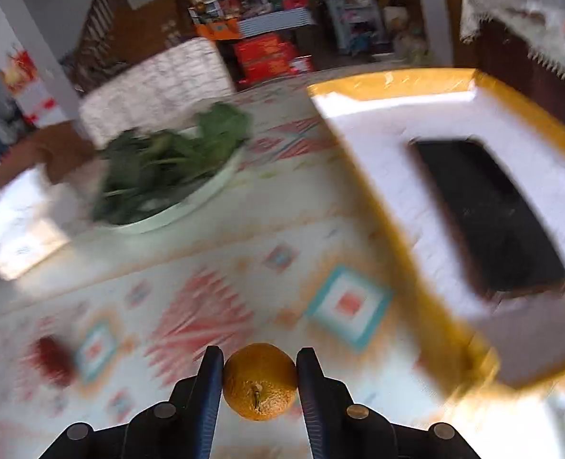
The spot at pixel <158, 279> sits 21 cm from the camera.
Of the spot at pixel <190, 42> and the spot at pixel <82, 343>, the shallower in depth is the spot at pixel <82, 343>.
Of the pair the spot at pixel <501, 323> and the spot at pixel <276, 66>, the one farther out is the spot at pixel <276, 66>.
